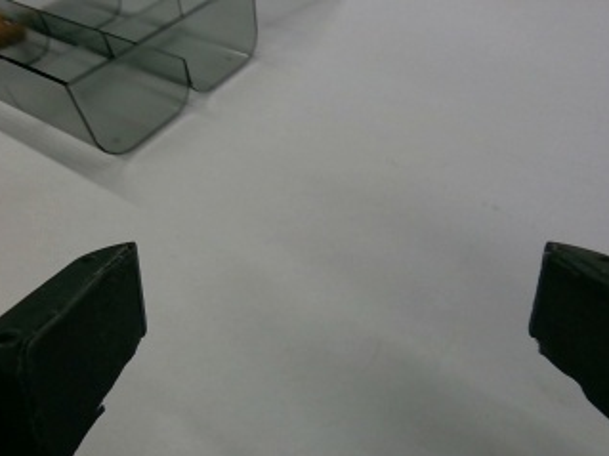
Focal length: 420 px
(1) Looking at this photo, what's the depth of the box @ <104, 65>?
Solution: roughly 6.5 inches
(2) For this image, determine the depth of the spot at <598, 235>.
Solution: roughly 6.3 inches
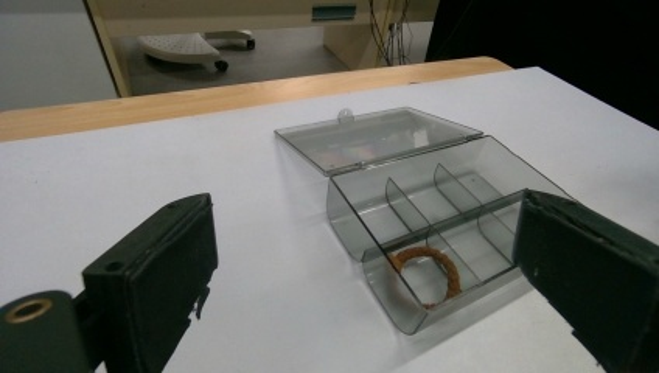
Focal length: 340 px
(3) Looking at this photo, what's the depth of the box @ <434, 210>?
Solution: roughly 12.1 inches
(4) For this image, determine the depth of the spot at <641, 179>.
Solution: roughly 15.1 inches
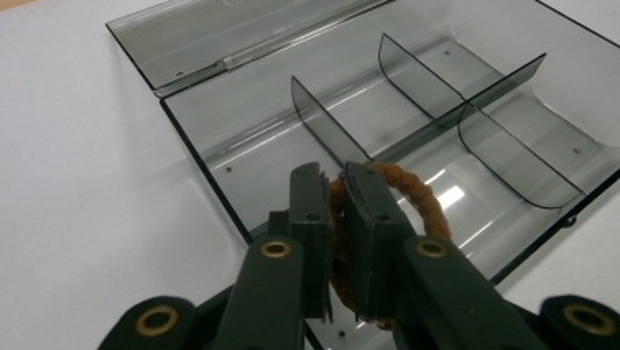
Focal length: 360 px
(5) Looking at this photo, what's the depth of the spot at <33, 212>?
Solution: roughly 6.1 inches
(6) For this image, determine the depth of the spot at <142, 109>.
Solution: roughly 7.5 inches
